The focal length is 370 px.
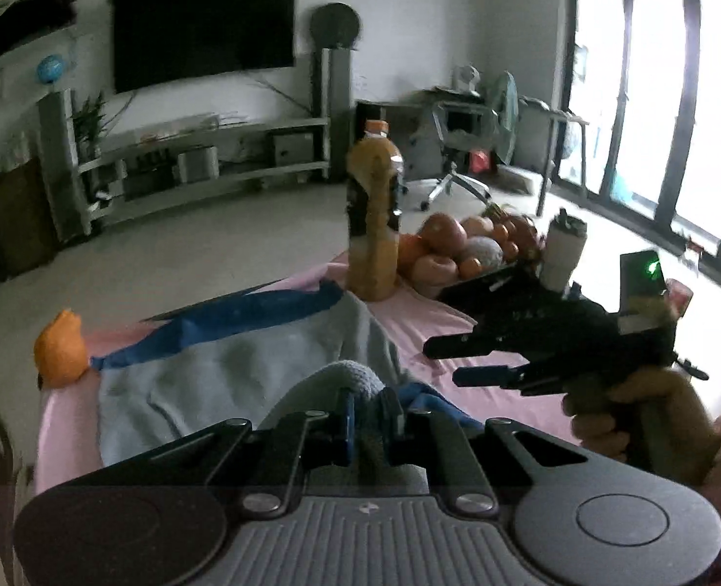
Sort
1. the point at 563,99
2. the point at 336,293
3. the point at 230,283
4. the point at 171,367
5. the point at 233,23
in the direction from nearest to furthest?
1. the point at 171,367
2. the point at 336,293
3. the point at 230,283
4. the point at 233,23
5. the point at 563,99

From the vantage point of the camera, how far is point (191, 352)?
0.477 metres

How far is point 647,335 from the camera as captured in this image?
170 millimetres

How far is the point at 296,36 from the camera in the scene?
1934mm

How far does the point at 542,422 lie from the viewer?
0.397 metres

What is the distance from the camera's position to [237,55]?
5.943 feet

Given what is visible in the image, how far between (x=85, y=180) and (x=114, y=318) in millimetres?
1133

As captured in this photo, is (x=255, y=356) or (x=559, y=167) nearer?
(x=255, y=356)

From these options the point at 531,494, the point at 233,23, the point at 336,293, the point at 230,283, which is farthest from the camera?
the point at 233,23

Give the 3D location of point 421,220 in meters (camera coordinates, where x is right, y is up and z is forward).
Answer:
(0.324, 0.389, 1.916)

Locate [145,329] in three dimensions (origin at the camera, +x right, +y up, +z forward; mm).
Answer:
(-351, -55, 517)

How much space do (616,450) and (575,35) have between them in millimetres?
3147

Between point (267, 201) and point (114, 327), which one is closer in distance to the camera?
point (114, 327)

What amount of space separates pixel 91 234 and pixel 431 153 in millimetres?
2329

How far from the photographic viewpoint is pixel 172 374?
44.4cm

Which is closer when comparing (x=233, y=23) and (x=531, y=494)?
(x=531, y=494)

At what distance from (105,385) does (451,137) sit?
2185 millimetres

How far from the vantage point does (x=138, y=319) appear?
1.186m

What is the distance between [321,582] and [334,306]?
53.8 cm

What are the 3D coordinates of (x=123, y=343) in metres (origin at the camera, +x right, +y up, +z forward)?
(-0.386, -0.076, 0.496)

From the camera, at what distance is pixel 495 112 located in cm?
174.5

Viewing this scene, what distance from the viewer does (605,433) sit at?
7.38 inches

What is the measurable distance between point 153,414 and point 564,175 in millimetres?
3014
